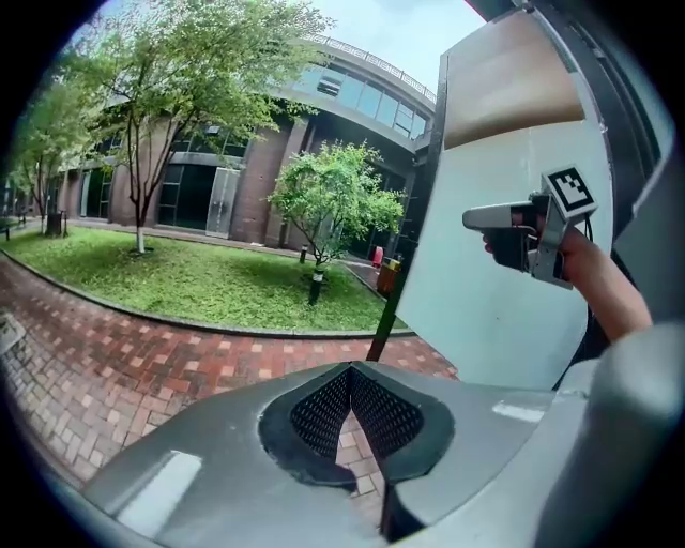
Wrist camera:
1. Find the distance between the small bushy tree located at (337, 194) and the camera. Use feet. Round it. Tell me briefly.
It's roughly 8 feet from the lens.
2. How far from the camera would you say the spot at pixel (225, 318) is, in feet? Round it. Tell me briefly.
Approximately 5 feet.
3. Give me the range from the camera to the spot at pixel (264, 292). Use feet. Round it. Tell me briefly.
Approximately 7 feet.
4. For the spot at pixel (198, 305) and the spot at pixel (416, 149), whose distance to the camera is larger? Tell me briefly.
The more distant is the spot at pixel (416, 149).
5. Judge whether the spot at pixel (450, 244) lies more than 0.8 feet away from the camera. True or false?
True.
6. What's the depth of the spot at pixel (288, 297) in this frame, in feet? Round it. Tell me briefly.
That's 8 feet.
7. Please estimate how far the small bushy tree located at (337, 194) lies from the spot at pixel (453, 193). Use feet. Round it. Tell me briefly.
7 feet
